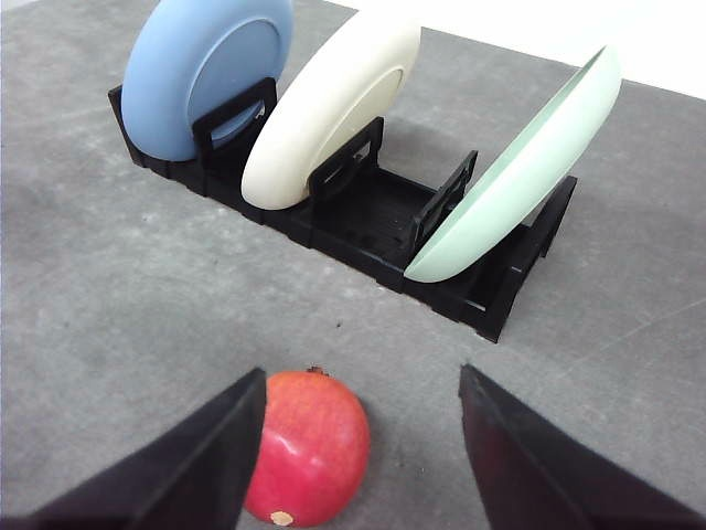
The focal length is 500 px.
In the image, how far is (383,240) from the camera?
435 mm

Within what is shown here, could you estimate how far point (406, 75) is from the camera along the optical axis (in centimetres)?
40.7

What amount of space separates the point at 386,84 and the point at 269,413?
0.25 m

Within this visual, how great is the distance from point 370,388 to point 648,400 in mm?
189

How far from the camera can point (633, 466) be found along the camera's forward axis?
1.020 feet

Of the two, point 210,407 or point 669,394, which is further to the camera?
point 669,394

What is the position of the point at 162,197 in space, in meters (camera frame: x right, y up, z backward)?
(-0.190, 0.063, -0.476)

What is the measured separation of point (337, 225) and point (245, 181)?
114mm

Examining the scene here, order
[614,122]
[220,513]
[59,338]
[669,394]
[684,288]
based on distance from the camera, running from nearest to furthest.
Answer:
[220,513]
[669,394]
[59,338]
[684,288]
[614,122]

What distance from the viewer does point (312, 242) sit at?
1.405 ft

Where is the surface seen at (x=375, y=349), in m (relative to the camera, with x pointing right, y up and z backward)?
(0.010, -0.063, -0.365)

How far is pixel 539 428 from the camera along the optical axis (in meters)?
0.09

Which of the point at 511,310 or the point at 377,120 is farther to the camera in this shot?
the point at 377,120

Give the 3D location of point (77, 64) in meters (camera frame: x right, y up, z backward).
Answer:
(-0.369, 0.258, -0.648)

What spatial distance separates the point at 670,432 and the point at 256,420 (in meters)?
0.32

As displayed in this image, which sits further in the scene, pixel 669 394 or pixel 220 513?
pixel 669 394

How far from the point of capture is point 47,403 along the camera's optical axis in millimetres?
332

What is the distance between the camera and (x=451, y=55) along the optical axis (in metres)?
0.68

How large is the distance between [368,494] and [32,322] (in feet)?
0.91

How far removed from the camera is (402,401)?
338 millimetres

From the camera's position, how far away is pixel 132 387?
0.34 m

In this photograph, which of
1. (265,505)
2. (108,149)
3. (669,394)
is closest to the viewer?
(265,505)

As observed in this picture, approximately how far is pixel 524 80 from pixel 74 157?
53.3cm
